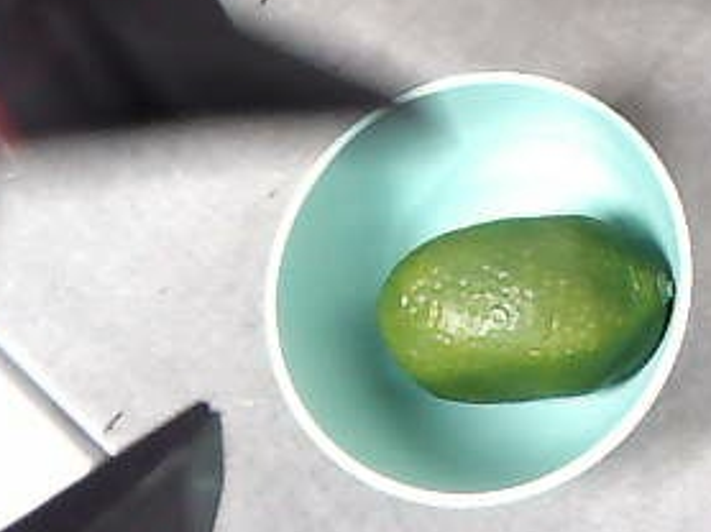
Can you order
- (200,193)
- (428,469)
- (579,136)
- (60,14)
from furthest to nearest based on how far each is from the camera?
1. (200,193)
2. (579,136)
3. (428,469)
4. (60,14)

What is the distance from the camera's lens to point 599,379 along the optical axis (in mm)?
310

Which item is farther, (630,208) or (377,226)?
(377,226)

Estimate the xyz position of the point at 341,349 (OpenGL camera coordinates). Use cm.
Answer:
(-0.4, -2.4, -34.6)

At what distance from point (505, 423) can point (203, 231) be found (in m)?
0.134

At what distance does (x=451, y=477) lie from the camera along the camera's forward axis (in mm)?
314

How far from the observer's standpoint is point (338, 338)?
34.7 cm

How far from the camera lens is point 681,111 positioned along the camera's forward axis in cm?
35.7

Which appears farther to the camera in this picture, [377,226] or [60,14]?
[377,226]

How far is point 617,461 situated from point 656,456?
11 mm

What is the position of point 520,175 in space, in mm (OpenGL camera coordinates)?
(53, 29, -371)

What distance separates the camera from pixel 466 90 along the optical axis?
1.080ft

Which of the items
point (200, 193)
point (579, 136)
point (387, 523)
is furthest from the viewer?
point (200, 193)

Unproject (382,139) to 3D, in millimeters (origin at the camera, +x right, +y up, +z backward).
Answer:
(8, 38, -345)

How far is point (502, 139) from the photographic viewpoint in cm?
35.7

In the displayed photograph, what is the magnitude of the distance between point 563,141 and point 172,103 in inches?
6.62

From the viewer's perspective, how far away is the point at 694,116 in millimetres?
355

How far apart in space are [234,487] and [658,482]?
0.136 metres

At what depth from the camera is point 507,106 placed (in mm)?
333

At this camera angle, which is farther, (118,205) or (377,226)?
(118,205)

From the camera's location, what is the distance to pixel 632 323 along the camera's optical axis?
1.002ft

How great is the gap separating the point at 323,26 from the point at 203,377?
13.0 cm
